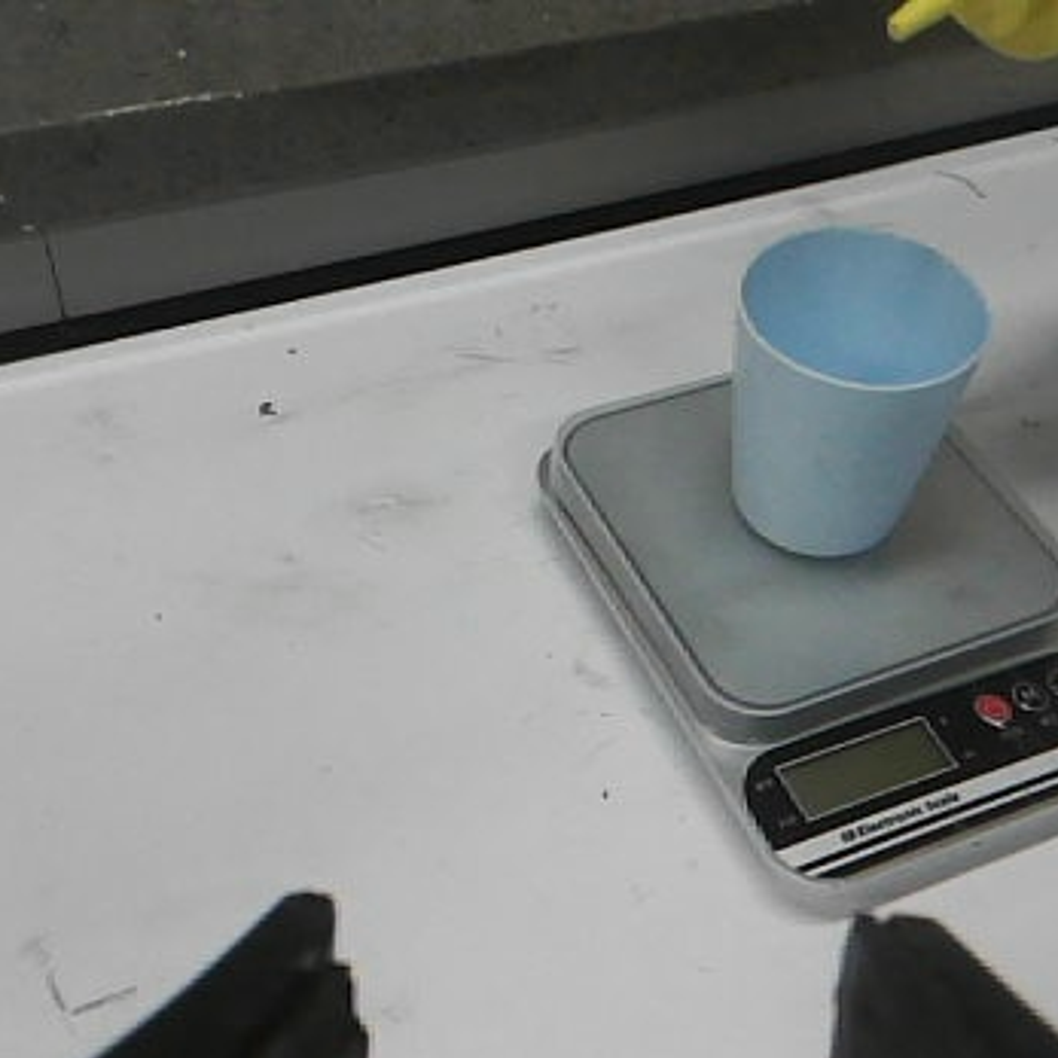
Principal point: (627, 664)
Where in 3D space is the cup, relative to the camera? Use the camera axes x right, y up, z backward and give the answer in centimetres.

(7.4, 10.4, -47.7)

